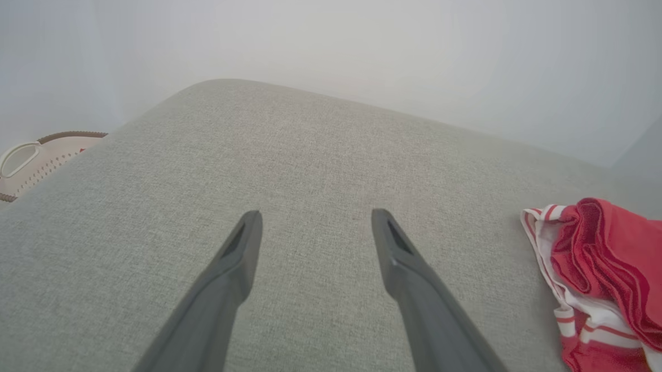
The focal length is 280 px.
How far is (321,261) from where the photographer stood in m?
0.22

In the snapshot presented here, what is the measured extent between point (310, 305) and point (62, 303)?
6.66 inches

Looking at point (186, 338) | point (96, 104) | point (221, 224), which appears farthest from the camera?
point (96, 104)

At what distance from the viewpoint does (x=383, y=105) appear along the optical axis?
2.305 ft

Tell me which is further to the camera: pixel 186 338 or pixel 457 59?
pixel 457 59

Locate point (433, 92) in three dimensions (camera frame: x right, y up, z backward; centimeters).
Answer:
(24.5, 22.2, -66.7)

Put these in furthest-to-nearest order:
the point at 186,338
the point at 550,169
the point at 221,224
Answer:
the point at 550,169
the point at 221,224
the point at 186,338

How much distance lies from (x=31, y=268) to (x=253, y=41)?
0.62 metres

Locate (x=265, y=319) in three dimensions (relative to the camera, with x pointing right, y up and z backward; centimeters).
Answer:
(-4.5, -9.2, -18.7)

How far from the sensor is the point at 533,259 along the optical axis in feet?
0.84

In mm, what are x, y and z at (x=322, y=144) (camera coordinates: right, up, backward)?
(-10, 52, -343)

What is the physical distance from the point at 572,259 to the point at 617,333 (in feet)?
0.19

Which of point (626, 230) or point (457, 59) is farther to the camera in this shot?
point (457, 59)

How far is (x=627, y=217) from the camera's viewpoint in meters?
0.23

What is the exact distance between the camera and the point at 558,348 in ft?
0.66

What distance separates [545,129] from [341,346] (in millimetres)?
754

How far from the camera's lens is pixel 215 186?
0.26 meters

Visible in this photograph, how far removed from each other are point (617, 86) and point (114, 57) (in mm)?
1239

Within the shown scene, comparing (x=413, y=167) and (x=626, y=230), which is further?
(x=413, y=167)

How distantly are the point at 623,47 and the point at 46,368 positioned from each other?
958 mm

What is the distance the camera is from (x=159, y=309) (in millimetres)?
179

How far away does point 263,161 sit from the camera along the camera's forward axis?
0.30 metres

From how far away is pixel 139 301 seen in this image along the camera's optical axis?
18.0cm
